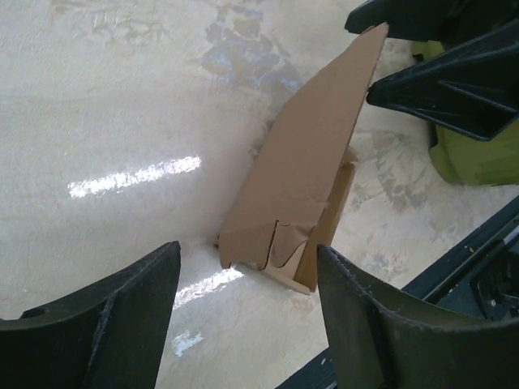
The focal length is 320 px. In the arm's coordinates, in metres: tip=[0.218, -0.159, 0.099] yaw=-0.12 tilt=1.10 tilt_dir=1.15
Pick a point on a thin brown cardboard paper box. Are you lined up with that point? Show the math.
Thin brown cardboard paper box: at (285, 212)
Spot straight below the gripper: (186, 251)
Offset right in the picture ≈ 0.014 m
Offset up in the picture ≈ 0.017 m
Picture right, in the arm's axes = (cos(yaw), sin(yaw)) = (cos(-0.12), sin(-0.12)) = (0.993, -0.120)
Picture up, in the arm's axes = (-sin(yaw), cos(yaw)) = (0.120, 0.993)
Move = offset right * picture right + offset up * picture up = 0.014 * (0.993, -0.120) + 0.017 * (0.120, 0.993) = (0.016, 0.015) m
Goal = tip + move = (0.218, -0.159) + (0.016, 0.015) = (0.234, -0.144) m
Distance to move = sqrt(0.016^2 + 0.015^2) = 0.022 m
Lined up (within 0.02 m)? 0.022 >= 0.02, so no
